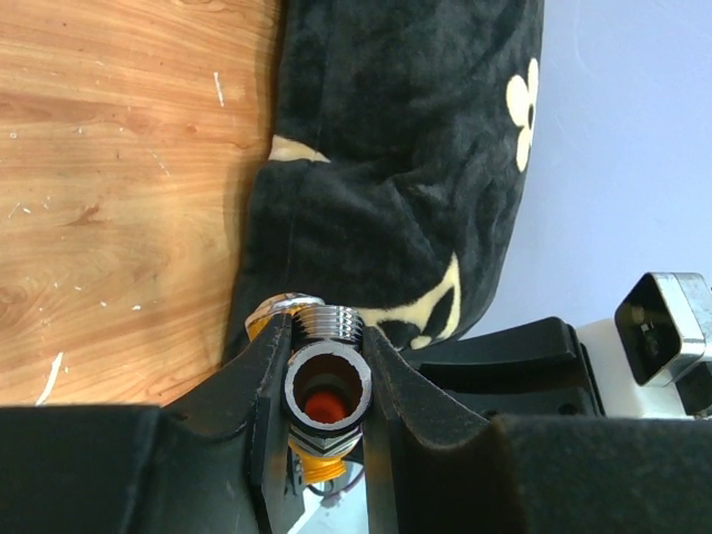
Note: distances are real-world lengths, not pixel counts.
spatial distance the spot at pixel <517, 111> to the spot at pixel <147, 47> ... 328 mm
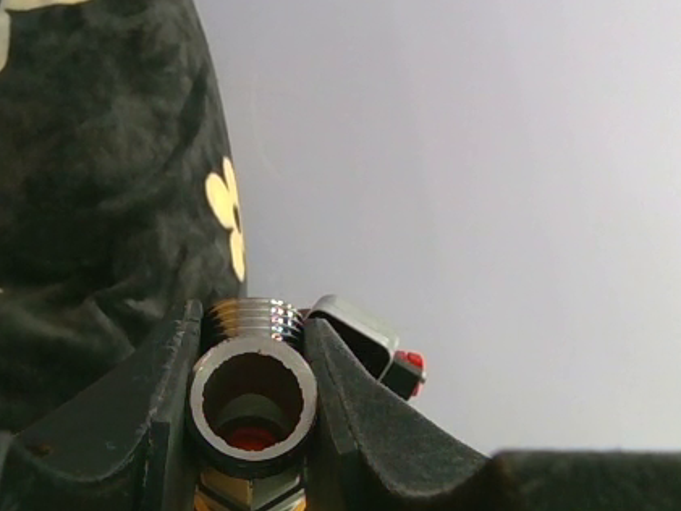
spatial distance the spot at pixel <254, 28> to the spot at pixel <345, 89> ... 138 mm
